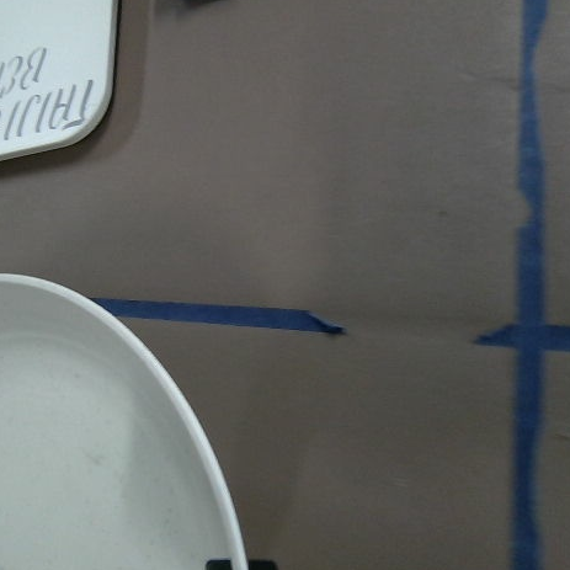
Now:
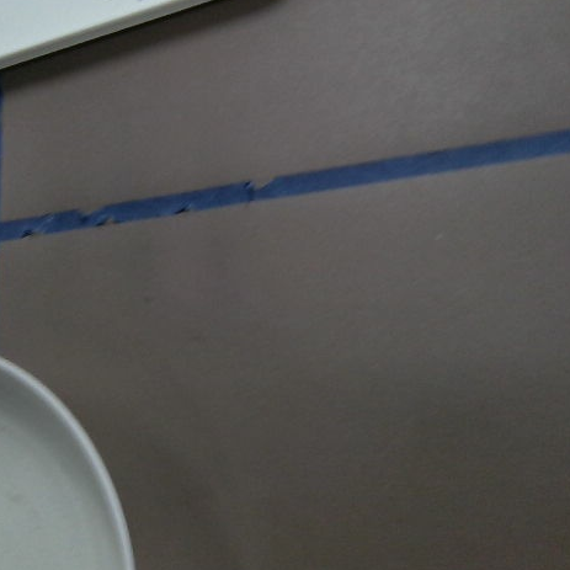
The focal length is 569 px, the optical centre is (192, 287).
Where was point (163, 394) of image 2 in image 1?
out of view
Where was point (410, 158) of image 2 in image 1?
[120, 299]
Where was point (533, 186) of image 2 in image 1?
[183, 340]
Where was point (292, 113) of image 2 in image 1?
[66, 247]
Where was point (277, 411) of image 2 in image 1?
hidden
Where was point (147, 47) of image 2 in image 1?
[3, 176]
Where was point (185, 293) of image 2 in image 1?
out of view
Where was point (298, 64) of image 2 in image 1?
[80, 209]
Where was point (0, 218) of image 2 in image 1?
out of view
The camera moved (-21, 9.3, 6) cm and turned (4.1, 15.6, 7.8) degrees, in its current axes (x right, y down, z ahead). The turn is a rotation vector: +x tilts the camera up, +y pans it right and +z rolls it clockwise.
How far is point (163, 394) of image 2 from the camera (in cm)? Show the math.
Match in image 1: out of view, so can't triangulate
Depth by eye ≈ 23.6 cm
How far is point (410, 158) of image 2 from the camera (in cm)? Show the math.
Match in image 1: (120, 299)
Lens distortion: small
With the camera's turn undone = (120, 299) rotated by (-4.1, -15.6, -7.8) degrees = (-42, 364)
Disparity in x = -42 − 410 = -452 px
Pixels from centre = -42 − 192 = -234 px
Depth = (focal length × move right − pixels from centre × move ahead) / disparity = (569 × (-21) − (-234) × 6) / (-452) = (-11949 − (-1404)) / (-452) = -10545 / (-452) = 23.3 cm
